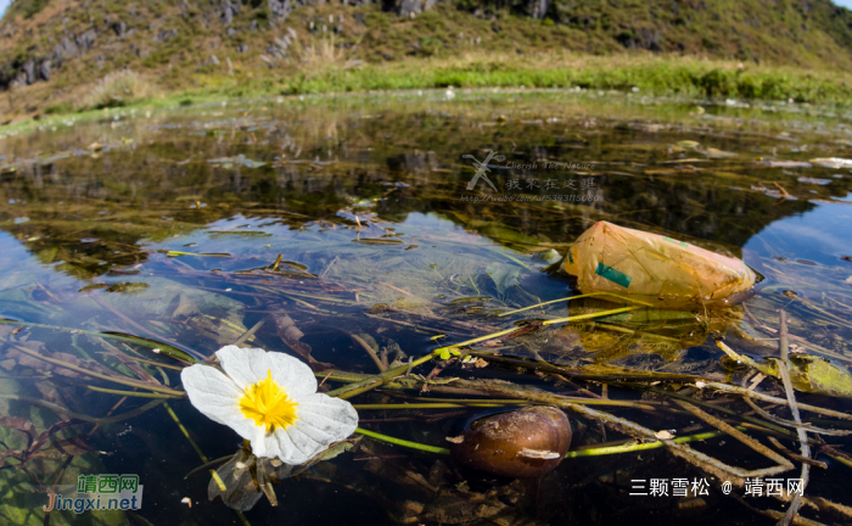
Input: Find the distance between the flower petal seen at (264, 363) and the camera. Tell me briefly.
Output: Roughly 4.4 in from the viewpoint.
Input: How far are the flower petal seen at (264, 363) and the yellow flower center seen at (268, 404) from each other? Tell me briefly.
Output: The distance is about 0.4 in.
Input: Length of the straight line joining the aquatic plant seen at (269, 403) and the spot at pixel (265, 373)? Tell me briefly.
Output: Roughly 0.3 in in a straight line.
Input: am i right that the spot at pixel (671, 270) is further from camera than the aquatic plant seen at (269, 403)
Output: Yep.
Input: What is the distance between the camera and the yellow flower center seen at (268, 404)? Tell me briefly.
Output: Roughly 4.2 in from the viewpoint.
Input: Tell me the distance from the viewpoint to the spot at pixel (265, 373). Tell me briefly.
Output: About 4.4 in.
Input: What's the distance to the spot at pixel (651, 261) from the camera position? Tell me briefly.
Output: 6.4 in, roughly.
Input: What depth would a depth sensor at the camera report for the spot at pixel (609, 320)? Tell me briefly.
Output: Looks like 6.2 in.
